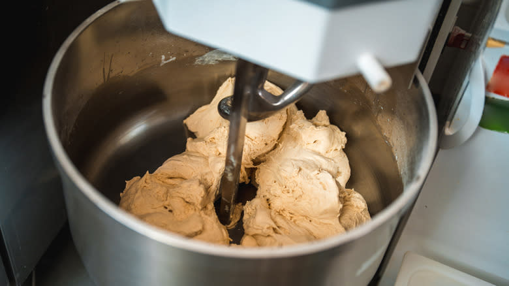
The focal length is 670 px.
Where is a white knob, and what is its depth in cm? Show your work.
Pixel: (374, 73)
Opposite edges: (361, 55), (386, 89)
Apparent span = √((386 - 361)² + (89 - 55)²) = 42 px
Real span ≈ 3.6 cm
Distance = focal length × real span / apparent span = 670 × 3.6 / 42 = 57.4 cm
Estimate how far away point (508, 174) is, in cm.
80.5
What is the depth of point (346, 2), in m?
0.559
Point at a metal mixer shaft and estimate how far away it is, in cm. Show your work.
Pixel: (238, 118)
Opposite edges: (221, 222), (265, 68)
Apparent span = √((265 - 221)² + (222 - 68)²) = 160 px
Real span ≈ 17.9 cm
Distance = focal length × real span / apparent span = 670 × 17.9 / 160 = 75.0 cm
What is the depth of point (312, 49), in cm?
57.6
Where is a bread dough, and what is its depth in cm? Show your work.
Pixel: (278, 175)
Opposite edges: (125, 187), (348, 175)
Apparent span = √((348 - 125)² + (187 - 175)²) = 223 px
Real span ≈ 28.9 cm
Distance = focal length × real span / apparent span = 670 × 28.9 / 223 = 86.8 cm
